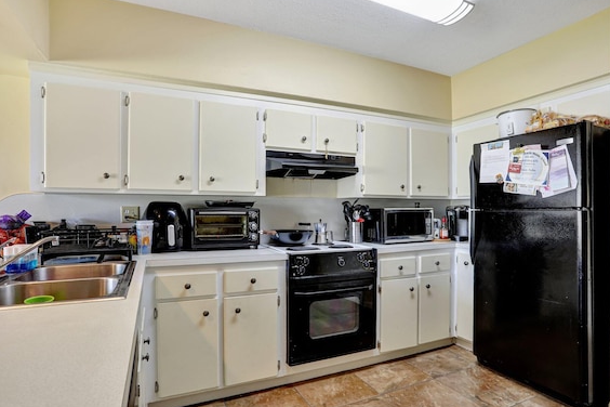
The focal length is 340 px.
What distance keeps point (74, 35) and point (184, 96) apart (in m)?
0.69

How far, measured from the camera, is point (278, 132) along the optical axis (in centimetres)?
263

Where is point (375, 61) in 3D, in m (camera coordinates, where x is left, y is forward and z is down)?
(-0.62, 3.03, -1.25)

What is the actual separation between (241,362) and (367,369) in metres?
1.04

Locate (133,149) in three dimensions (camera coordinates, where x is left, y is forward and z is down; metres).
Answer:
(1.11, 2.25, -0.34)

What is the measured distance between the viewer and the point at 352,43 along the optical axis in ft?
9.07

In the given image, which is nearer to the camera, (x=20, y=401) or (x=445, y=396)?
(x=20, y=401)

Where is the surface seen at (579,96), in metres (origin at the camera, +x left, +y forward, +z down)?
(-2.01, 2.49, -0.78)

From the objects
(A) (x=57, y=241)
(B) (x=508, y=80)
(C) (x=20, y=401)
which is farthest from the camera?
(B) (x=508, y=80)

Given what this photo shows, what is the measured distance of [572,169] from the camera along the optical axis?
6.58 feet

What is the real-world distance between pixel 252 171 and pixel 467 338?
2312 millimetres

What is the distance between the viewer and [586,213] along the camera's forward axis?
6.45ft

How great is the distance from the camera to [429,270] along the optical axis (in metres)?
2.93

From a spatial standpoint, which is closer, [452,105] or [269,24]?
[269,24]

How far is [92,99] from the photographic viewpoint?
2.16 meters

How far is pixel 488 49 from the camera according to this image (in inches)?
112

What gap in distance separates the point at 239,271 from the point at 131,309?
1.12 meters

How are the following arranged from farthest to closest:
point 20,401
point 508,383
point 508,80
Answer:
point 508,80 > point 508,383 > point 20,401

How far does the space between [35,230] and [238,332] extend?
4.50 feet

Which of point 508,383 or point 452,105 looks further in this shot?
point 452,105

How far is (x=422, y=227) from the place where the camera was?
10.2 feet

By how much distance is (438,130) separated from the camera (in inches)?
133

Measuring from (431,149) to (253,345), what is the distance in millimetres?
2370
